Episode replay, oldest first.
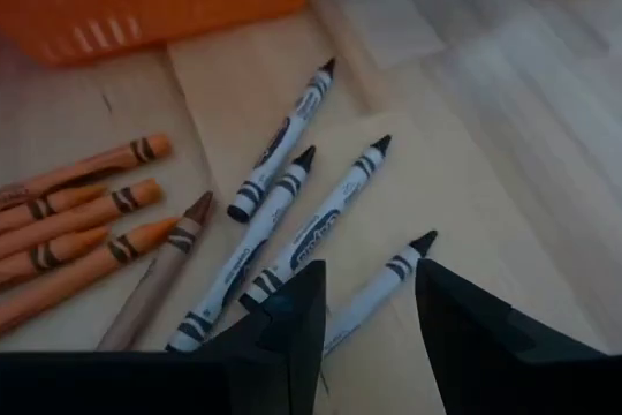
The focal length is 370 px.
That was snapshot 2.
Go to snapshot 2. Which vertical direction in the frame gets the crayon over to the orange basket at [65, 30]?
up

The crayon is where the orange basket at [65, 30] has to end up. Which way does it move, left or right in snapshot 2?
right

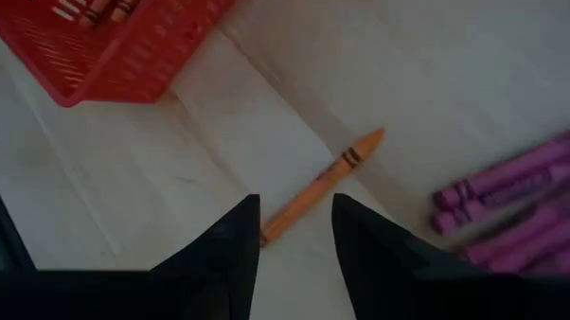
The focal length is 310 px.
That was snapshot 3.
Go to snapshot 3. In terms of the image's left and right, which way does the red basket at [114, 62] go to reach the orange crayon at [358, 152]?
right

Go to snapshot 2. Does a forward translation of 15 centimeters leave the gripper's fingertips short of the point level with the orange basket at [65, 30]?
no

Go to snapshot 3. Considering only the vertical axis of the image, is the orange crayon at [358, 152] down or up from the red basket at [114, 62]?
down

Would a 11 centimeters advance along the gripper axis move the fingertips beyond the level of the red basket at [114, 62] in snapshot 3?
yes

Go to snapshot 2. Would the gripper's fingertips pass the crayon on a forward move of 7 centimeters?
yes

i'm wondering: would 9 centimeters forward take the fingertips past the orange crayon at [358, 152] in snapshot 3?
yes

